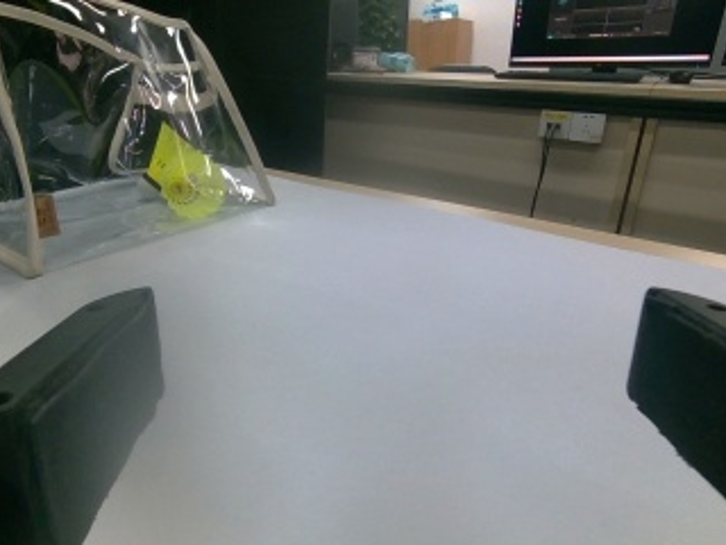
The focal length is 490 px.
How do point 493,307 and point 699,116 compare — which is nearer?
point 493,307

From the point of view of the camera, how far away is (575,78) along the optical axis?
146.0cm

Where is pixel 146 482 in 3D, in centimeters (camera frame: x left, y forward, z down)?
(8.5, 19.0, 8.2)

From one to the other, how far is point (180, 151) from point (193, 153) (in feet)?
0.043

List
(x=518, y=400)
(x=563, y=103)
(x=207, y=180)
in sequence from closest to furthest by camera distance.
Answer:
(x=518, y=400), (x=207, y=180), (x=563, y=103)

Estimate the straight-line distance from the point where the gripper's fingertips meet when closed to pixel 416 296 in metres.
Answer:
0.229

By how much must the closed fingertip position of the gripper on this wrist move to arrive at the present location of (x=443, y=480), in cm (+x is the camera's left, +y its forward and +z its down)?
(-2.6, 8.1, 7.5)

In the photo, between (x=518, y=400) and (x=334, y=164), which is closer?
(x=518, y=400)

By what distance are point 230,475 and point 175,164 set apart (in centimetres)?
35.5

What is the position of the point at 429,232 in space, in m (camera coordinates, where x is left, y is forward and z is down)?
(-0.061, 0.457, -0.037)

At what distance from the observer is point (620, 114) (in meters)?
1.367

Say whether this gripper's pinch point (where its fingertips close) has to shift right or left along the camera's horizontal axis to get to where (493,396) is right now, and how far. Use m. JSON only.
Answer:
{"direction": "right", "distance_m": 0.058}

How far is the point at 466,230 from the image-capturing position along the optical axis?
0.462m

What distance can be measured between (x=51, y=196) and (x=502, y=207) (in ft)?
4.744

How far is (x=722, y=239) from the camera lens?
1341 mm

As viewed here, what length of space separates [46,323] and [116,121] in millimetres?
212

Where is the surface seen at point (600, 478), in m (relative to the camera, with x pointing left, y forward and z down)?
(-0.094, 0.197, 0.081)

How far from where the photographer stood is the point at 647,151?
4.473 feet

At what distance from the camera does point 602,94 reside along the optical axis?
4.472 ft

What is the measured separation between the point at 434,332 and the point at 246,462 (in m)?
0.138

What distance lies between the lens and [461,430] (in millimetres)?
220

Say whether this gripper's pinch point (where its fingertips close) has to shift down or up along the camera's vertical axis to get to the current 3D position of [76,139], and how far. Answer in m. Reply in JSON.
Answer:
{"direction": "up", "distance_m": 0.116}

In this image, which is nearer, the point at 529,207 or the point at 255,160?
the point at 255,160

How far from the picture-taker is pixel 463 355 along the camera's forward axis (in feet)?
0.902

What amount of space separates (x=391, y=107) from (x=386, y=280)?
1488mm

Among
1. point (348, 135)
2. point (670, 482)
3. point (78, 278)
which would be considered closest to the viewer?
point (670, 482)

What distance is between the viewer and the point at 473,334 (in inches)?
11.62
